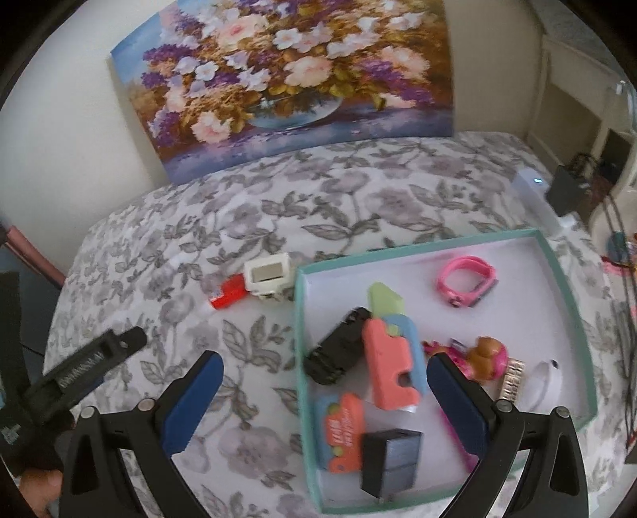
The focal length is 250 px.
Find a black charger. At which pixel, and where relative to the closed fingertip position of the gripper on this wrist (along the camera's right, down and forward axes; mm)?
[392,464], offset (49, 95, 4)

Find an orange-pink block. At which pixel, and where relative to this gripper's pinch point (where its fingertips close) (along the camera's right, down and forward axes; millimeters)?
(392, 368), offset (48, 25, 31)

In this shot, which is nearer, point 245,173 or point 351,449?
point 351,449

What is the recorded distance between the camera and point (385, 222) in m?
0.284

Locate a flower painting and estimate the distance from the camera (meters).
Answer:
(294, 75), 0.291 meters

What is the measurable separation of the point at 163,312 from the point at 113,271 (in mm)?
242

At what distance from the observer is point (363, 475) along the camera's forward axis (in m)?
0.144

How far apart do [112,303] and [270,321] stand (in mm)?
342

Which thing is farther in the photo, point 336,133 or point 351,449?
point 336,133

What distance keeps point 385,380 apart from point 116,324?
0.419 metres

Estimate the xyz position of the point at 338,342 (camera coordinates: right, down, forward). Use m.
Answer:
(0.013, 0.052, 0.202)

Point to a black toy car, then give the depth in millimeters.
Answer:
[339, 344], 201 millimeters

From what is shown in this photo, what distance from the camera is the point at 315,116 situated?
0.352 meters

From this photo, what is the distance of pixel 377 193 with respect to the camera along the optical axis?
0.310 metres

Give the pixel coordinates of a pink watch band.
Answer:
(466, 281)

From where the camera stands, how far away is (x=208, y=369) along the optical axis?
9.2cm

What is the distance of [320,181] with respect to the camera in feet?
1.127

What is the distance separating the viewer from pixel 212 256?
0.318m

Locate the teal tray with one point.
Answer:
(299, 339)

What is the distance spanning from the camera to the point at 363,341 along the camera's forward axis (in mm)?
197

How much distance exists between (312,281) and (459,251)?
6.35 inches

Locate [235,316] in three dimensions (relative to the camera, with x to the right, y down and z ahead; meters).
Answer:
(-0.100, 0.041, 0.265)

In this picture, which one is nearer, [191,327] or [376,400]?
[376,400]
